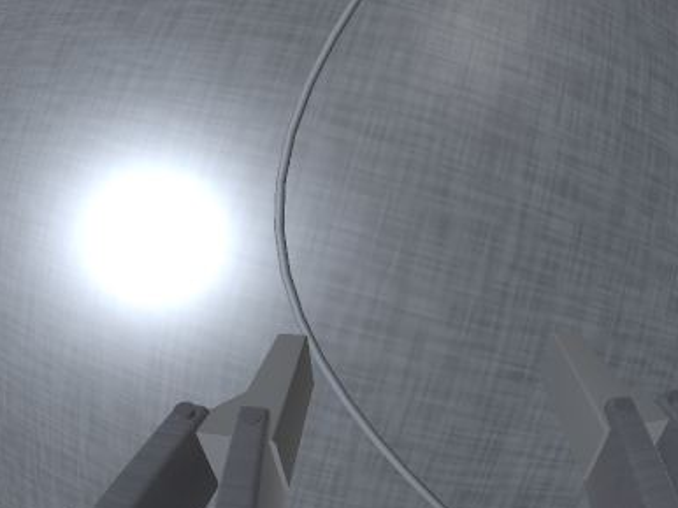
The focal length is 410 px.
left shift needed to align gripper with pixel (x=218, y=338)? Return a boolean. true
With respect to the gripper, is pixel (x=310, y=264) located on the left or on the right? left
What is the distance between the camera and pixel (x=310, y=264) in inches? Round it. ~5 inches
